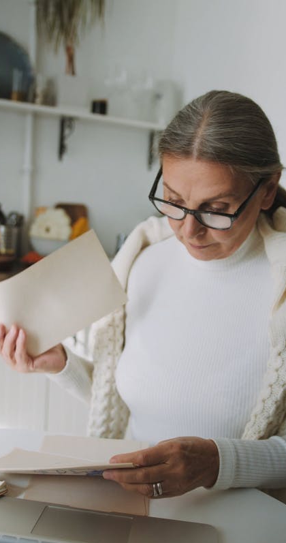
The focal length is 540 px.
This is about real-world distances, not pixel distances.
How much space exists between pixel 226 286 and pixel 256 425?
286 millimetres

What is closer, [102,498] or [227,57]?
[102,498]

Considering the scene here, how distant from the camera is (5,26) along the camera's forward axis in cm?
234

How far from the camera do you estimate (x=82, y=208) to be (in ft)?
8.65

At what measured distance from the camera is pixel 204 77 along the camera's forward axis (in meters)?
2.58

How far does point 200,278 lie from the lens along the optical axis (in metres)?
1.15

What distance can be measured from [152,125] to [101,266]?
1729mm

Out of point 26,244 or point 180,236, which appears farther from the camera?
point 26,244

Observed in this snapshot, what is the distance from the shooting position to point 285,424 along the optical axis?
39.0 inches

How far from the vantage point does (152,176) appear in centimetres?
284

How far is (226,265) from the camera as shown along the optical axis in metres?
1.12

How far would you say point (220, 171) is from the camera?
3.15ft

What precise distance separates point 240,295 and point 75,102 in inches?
64.6

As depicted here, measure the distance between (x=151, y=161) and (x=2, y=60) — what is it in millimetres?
881

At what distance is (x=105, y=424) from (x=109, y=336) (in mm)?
190

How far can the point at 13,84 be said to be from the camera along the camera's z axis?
2.32 m

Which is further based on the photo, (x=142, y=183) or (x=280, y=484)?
(x=142, y=183)

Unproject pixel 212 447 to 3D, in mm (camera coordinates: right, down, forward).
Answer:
(110, 281, 862)

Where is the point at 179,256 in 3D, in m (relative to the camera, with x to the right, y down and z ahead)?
(0.08, -0.03, 1.21)

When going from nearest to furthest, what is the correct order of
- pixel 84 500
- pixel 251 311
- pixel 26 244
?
pixel 84 500 → pixel 251 311 → pixel 26 244

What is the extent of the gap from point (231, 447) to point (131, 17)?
2339 millimetres

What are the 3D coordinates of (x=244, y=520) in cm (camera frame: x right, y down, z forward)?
(15, 36, 77)

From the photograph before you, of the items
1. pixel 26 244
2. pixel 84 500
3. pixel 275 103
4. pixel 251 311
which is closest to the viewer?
pixel 84 500
